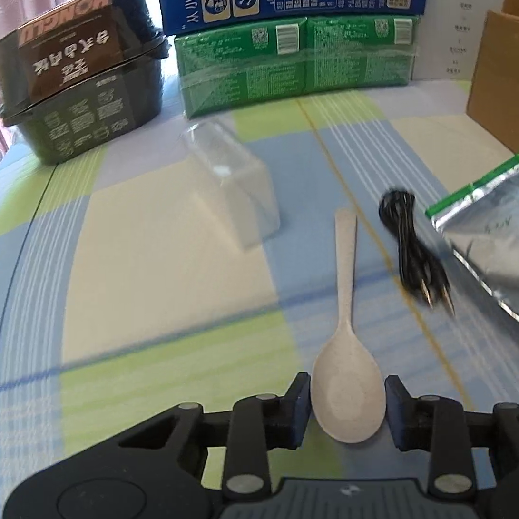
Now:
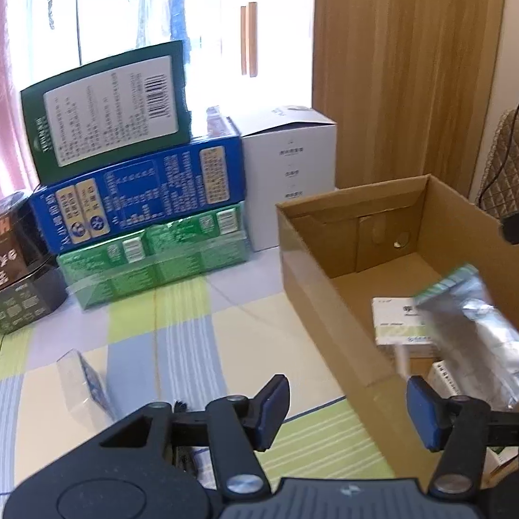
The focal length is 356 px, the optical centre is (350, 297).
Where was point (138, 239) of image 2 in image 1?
[296, 26]
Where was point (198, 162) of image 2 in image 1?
out of view
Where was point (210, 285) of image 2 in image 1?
[372, 98]
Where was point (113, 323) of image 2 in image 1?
[243, 125]
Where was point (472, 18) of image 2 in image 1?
out of view
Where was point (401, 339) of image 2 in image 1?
out of view
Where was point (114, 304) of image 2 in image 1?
[238, 111]
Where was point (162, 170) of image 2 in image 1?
out of view
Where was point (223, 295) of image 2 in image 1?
[395, 106]
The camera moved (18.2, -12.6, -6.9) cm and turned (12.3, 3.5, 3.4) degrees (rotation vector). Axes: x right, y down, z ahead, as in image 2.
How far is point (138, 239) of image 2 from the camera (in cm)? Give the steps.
Same point in image 1: (296, 26)
Lens distortion: too large to triangulate
Depth ≈ 38.7 cm
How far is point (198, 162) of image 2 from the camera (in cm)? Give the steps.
Same point in image 1: out of view, so can't triangulate
Depth ≈ 37.3 cm
